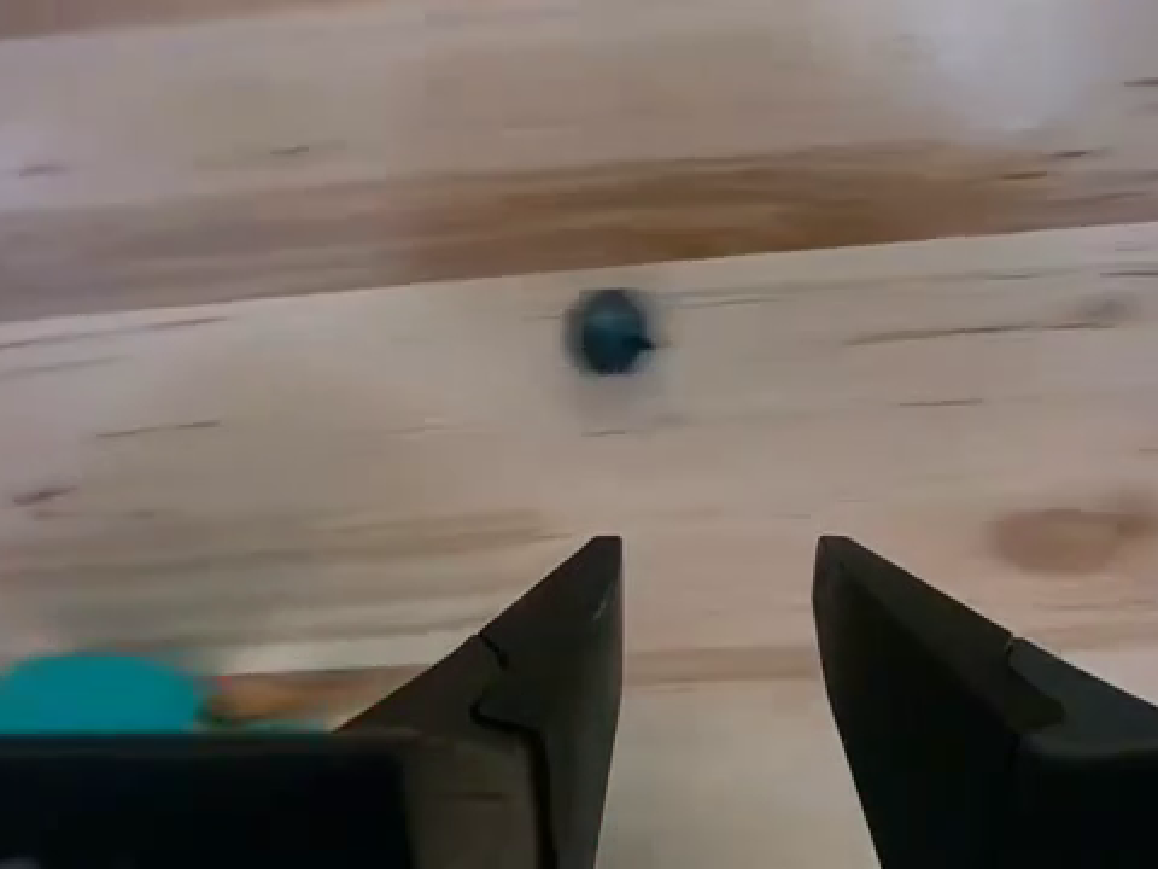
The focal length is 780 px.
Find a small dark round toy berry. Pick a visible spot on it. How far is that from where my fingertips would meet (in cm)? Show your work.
Where the fingertips would meet: at (733, 577), depth ≈ 11.0 cm
Small dark round toy berry: at (611, 341), depth ≈ 13.9 cm
Ahead = object depth - fingertip depth = 13.9 - 11.0 = 2.9 cm
Right of the fingertips ≈ -1.9 cm
Down from the fingertips ≈ -3.7 cm
Total distance = √(ahead² + right² + down²) = √(2.9² + (-1.9)² + (-3.7)²) = 5.1 cm
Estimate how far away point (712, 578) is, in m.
0.168
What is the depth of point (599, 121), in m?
0.126
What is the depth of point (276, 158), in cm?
13.0
